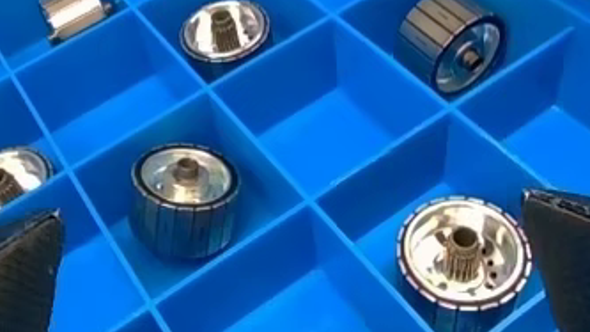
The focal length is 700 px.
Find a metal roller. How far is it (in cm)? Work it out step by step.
Location: (185, 185)
Opposite edges: (182, 258), (187, 145)
Span in the image = √((187 − 182)² + (258 − 145)²) = 113 px
Actual span ≈ 3.7 cm
Distance from the camera = focal length × actual span / span in the image = 700 × 3.7 / 113 = 22.9 cm
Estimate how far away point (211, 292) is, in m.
0.196
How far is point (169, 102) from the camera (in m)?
0.278
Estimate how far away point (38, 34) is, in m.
0.306
